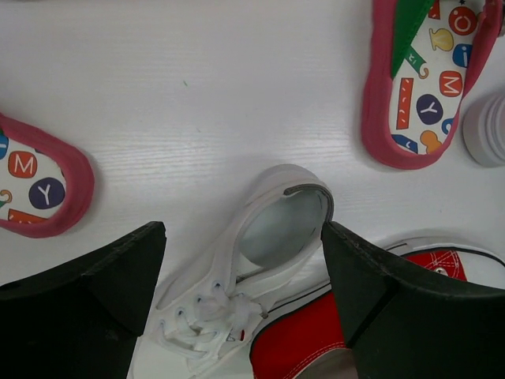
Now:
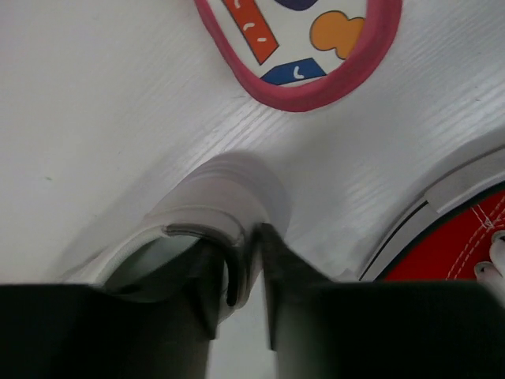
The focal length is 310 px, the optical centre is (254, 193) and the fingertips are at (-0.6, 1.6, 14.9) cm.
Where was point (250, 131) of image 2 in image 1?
[341, 154]
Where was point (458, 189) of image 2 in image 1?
[425, 243]
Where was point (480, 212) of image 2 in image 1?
[434, 255]
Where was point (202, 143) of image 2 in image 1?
[312, 141]
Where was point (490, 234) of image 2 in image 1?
[434, 267]
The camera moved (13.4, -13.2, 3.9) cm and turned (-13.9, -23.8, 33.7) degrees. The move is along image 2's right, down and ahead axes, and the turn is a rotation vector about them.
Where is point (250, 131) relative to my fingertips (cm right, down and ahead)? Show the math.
Same point in image 1: (341, 154)
Lens distortion: small
Without the rotation = (341, 154) rotated by (13.9, 23.8, -33.7) degrees = (438, -44)
Parallax in x = 438 − 250 = 188 px
Pixels from centre = 438 − 254 = 184 px
Depth = (focal length × move right − pixels from centre × move ahead) / parallax = (310 × 13.4 − 184 × 3.9) / 188 = (4154 − 717.6) / 188 = 3436.4 / 188 = 18.3 cm
Right of the camera = (x − centre x) × depth / focal length = (250 − 254) × 18.3 / 310 = -0.2 cm
Down from the camera = (y − centre y) × depth / focal length = (131 − 193) × 18.3 / 310 = -3.7 cm
Offset = (right, down, depth) − fingertips = (-0.2, -3.7, 18.3) − (-0.6, 1.6, 14.9) = (0.4, -5.3, 3.4) cm
Between the fingers? no
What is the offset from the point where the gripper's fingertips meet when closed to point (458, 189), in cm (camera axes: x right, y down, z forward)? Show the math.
Same point in image 1: (425, 243)
Lens distortion: small
Without the rotation = (425, 243) rotated by (13.9, 23.8, -33.7) degrees = (637, -29)
Parallax in y = -29 − 189 = -218 px
Pixels from centre = -29 − 193 = -222 px
Depth = (focal length × move down − pixels from centre × move ahead) / parallax = (310 × (-13.2) − (-222) × 3.9) / (-218) = (-4092 − (-865.8)) / (-218) = -3226.2 / (-218) = 14.8 cm
Right of the camera = (x − centre x) × depth / focal length = (458 − 254) × 14.8 / 310 = 9.7 cm
Down from the camera = (y − centre y) × depth / focal length = (189 − 193) × 14.8 / 310 = -0.2 cm
Offset = (right, down, depth) − fingertips = (9.7, -0.2, 14.8) − (-0.6, 1.6, 14.9) = (10.3, -1.8, -0.1) cm
Between the fingers? no
